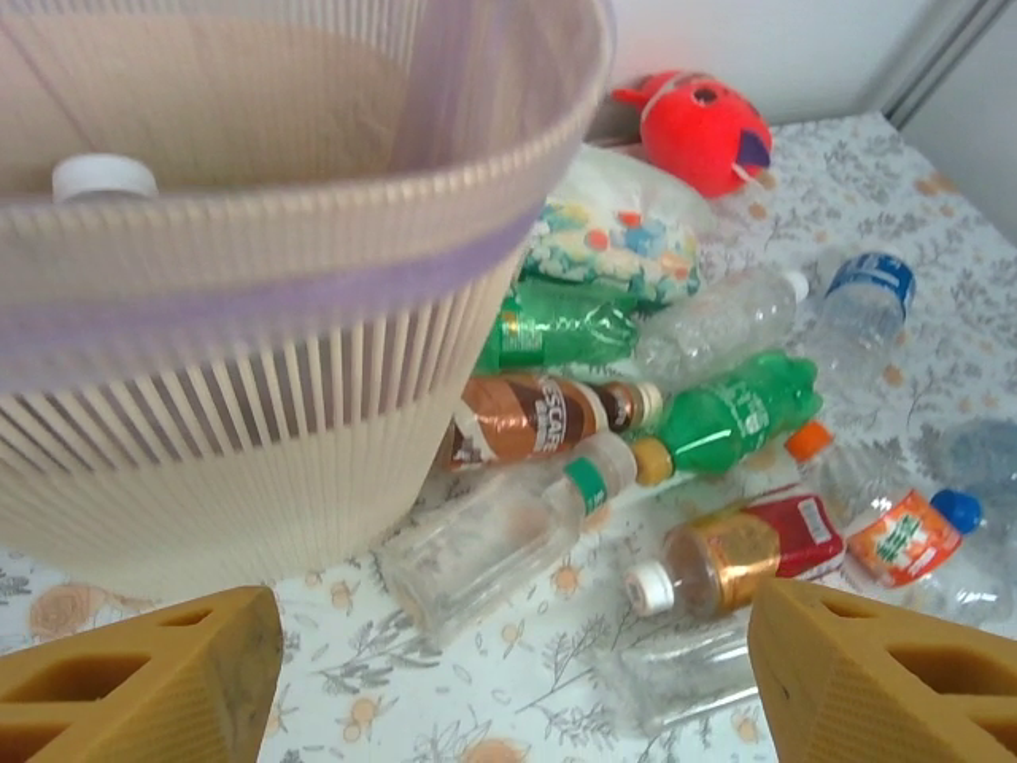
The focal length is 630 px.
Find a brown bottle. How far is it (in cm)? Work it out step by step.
Pixel: (514, 417)
Edges: (543, 376), (551, 454)
Span in pixels = sqrt((551 - 543)^2 + (454 - 376)^2) = 78 px
Actual span ≈ 4.9 cm
Distance = focal length * actual span / span in pixels = 630 * 4.9 / 78 = 39.6 cm
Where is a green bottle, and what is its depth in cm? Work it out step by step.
Pixel: (719, 422)
Edges: (706, 383), (743, 455)
Span in pixels = sqrt((743 - 706)^2 + (455 - 383)^2) = 81 px
Actual span ≈ 5.3 cm
Distance = focal length * actual span / span in pixels = 630 * 5.3 / 81 = 41.2 cm
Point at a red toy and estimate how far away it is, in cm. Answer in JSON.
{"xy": [704, 134], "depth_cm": 52.9}
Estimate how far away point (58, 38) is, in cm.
27.4
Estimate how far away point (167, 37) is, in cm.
29.0
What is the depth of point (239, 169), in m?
0.358
